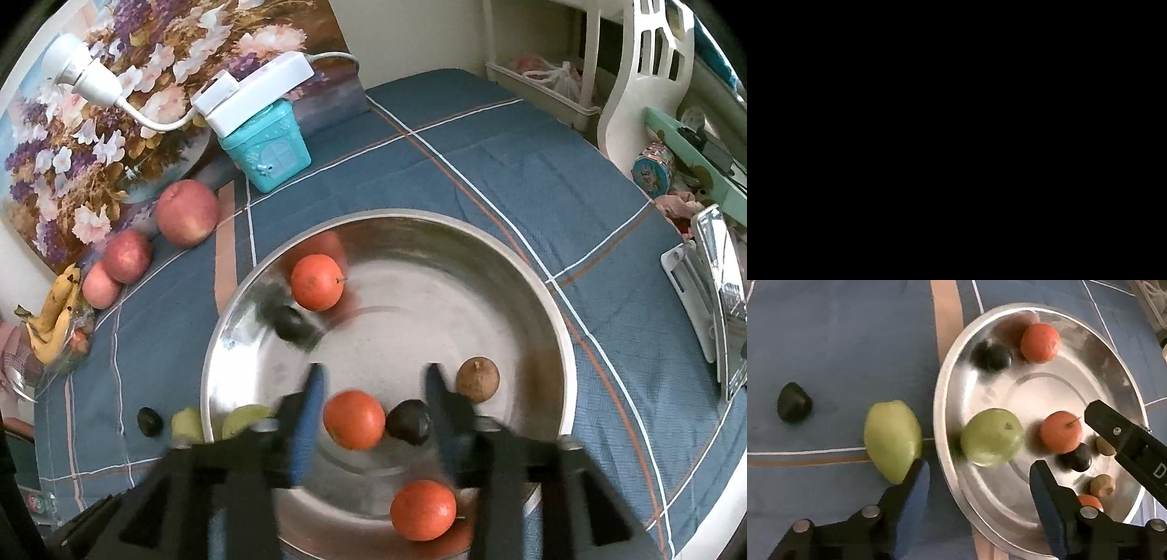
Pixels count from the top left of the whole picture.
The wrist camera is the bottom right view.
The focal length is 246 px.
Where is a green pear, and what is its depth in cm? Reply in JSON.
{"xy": [992, 437], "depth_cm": 14.6}
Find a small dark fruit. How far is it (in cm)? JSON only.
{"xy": [793, 402], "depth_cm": 13.1}
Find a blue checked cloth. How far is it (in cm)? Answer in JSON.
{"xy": [833, 326], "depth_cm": 17.1}
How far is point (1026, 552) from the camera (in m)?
0.14
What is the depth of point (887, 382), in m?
0.17
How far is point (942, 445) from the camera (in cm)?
14.6
